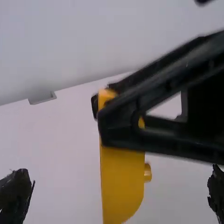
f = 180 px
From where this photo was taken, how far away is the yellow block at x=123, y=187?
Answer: Around 8.8cm.
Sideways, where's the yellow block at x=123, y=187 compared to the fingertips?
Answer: It's 0.2cm right.
